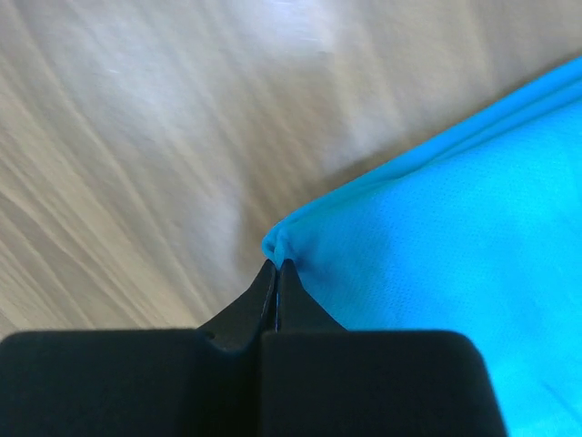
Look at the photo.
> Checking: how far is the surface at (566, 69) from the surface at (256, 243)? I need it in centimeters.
13.5 centimeters.
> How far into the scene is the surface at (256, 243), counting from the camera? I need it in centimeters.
15.9 centimeters.
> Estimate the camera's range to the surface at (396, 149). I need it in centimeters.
14.3 centimeters.
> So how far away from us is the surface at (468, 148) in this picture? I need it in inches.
5.2 inches.
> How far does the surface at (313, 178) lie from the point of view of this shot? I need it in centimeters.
14.8 centimeters.
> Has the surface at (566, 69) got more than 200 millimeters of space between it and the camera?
Nope.
